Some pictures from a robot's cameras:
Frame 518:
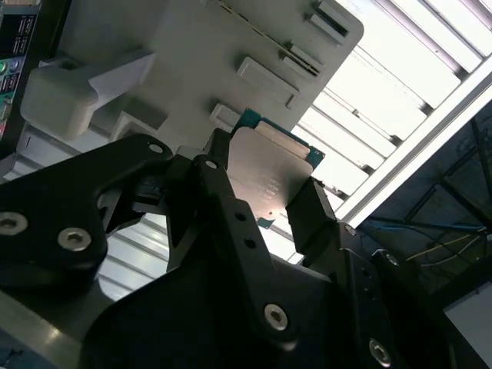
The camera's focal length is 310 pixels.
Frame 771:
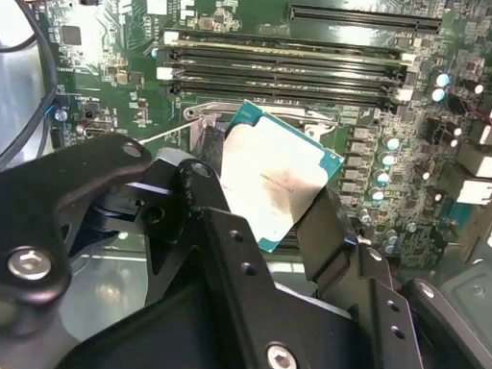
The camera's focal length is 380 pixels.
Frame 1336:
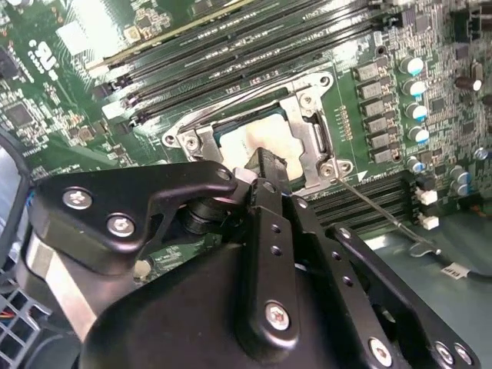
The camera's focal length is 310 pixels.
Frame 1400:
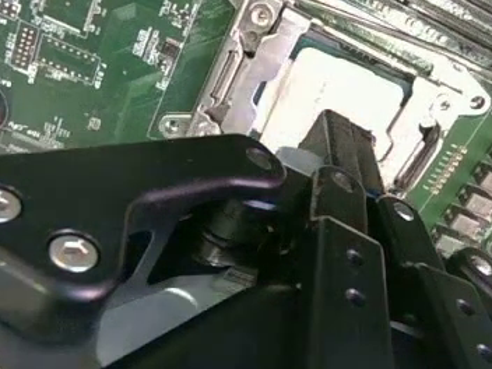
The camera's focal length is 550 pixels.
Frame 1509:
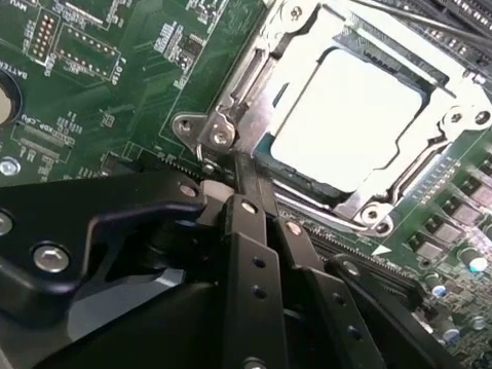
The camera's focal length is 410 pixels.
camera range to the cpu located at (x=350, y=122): 147 millimeters
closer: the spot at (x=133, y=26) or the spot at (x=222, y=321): The spot at (x=222, y=321)
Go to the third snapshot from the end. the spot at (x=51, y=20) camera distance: 153 millimeters
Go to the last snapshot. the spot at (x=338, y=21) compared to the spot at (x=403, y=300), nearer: The spot at (x=338, y=21)
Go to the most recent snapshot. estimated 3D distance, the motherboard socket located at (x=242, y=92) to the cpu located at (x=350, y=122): 40 millimeters
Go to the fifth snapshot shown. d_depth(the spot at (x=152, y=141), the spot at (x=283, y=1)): 23 millimeters
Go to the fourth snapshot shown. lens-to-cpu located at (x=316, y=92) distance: 187 millimeters
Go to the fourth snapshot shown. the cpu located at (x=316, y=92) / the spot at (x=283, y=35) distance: 22 millimeters
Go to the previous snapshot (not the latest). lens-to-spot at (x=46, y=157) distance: 86 millimeters
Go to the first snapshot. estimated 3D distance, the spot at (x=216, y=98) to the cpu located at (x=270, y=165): 162 millimeters
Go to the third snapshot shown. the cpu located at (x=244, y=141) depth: 176 millimeters
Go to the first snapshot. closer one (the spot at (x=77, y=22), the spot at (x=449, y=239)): The spot at (x=77, y=22)
